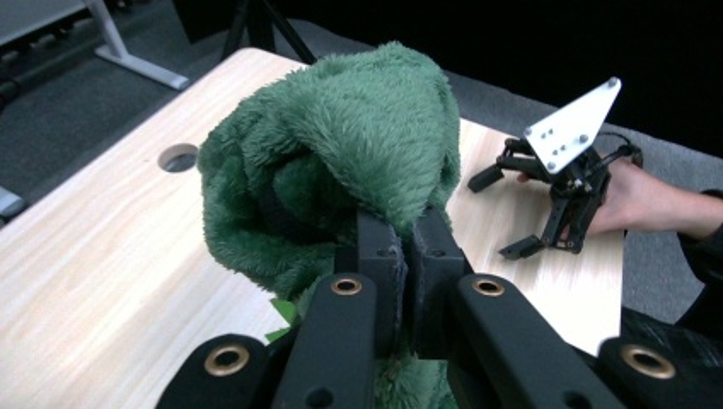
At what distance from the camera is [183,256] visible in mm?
376

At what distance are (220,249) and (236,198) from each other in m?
0.021

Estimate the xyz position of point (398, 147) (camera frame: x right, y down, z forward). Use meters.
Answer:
(0.009, -0.014, 0.093)

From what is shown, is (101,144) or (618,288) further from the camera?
(101,144)

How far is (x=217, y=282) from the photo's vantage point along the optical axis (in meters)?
0.361

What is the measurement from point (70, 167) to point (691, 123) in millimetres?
1744

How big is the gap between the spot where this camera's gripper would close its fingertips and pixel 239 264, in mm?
63

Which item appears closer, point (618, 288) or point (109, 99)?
point (618, 288)

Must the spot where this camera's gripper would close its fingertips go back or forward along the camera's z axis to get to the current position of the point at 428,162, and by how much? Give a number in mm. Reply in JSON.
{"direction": "back", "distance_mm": 18}

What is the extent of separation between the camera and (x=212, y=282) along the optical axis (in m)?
0.361

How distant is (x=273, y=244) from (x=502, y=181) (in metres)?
0.390

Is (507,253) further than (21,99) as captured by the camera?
No

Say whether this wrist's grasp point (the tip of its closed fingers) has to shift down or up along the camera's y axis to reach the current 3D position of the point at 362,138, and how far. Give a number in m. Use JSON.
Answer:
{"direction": "up", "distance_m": 0.024}

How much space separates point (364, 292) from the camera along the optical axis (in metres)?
0.070

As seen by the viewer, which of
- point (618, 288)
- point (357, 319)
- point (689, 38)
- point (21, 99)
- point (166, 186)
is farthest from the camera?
point (21, 99)

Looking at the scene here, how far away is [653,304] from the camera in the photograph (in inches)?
45.61

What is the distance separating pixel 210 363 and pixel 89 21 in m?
2.376

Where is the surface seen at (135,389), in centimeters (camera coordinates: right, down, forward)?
(-18.5, 15.2, 30.1)

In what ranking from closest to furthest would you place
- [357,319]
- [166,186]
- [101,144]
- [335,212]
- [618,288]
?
[357,319] < [335,212] < [618,288] < [166,186] < [101,144]

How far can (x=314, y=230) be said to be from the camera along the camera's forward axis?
0.446 ft

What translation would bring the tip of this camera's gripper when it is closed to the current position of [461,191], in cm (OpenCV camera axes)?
(11.2, -2.3, 33.8)

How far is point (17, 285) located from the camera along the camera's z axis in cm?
34.7

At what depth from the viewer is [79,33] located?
1.741m

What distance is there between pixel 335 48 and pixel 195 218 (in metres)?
1.540

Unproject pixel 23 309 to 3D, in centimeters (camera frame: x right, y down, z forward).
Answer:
(-30.7, 9.5, 33.4)

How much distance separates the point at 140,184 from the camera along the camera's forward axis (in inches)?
16.79

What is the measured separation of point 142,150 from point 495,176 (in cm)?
43.0
